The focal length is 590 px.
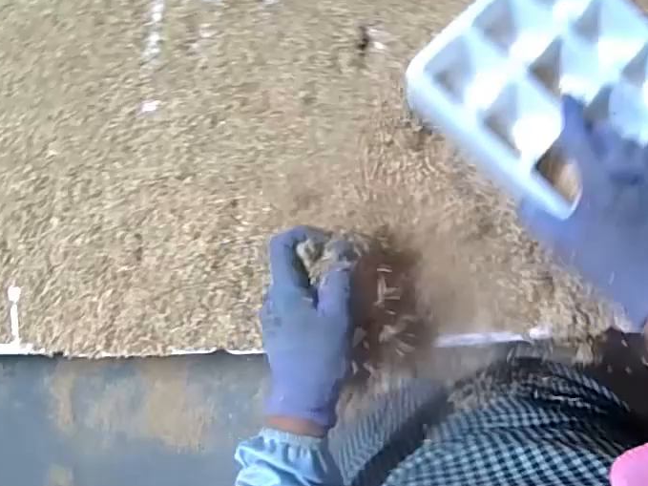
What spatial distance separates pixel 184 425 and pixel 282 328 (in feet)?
3.79

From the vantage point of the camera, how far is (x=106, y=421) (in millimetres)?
1460

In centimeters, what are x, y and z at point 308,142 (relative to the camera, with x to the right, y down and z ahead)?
(-1.6, -9.3, 54.1)

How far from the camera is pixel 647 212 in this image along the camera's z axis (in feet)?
1.21

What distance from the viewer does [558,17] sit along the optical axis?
1.535ft

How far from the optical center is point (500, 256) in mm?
502

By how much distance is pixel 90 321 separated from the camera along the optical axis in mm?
566

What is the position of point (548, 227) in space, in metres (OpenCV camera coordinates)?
(0.168, -0.012, 0.419)

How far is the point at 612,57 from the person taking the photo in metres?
0.47

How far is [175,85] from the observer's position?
57.4cm

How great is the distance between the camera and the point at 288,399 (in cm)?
41.9

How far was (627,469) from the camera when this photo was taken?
0.25 m

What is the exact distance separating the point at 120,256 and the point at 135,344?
87 millimetres

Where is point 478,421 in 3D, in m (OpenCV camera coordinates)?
(0.134, 0.158, 0.490)
